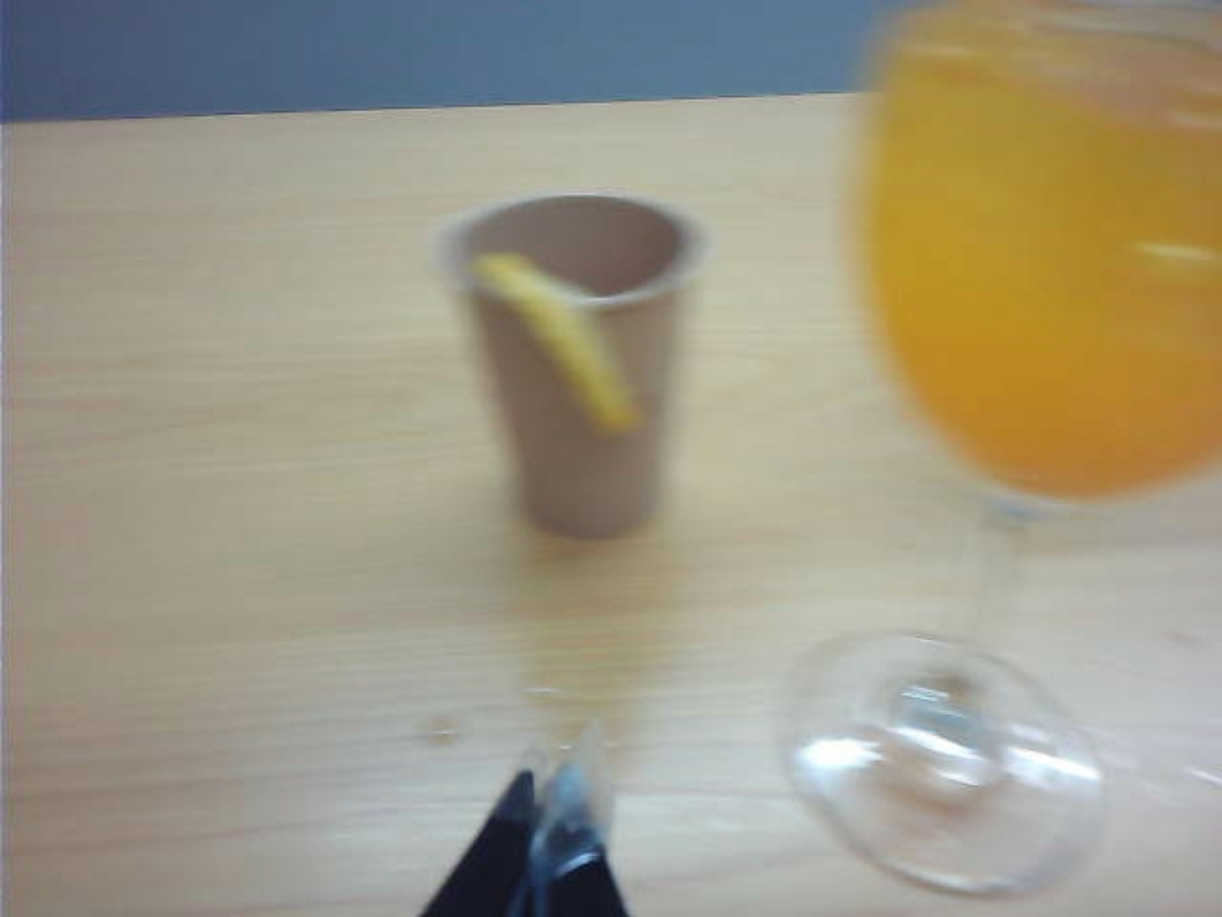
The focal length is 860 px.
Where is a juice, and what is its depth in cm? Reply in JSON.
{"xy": [1045, 172], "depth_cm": 10.7}
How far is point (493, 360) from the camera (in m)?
0.244
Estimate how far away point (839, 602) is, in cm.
26.6
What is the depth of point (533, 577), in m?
0.274
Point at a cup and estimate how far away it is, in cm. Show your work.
Position in the image: (592, 482)
Edges: (528, 513), (580, 193)
Span in pixels = √((580 − 528)² + (513 − 193)²) = 324 px
Physical span ≈ 10.5 cm
Depth = focal length × physical span / span in pixels = 860 × 10.5 / 324 = 27.9 cm
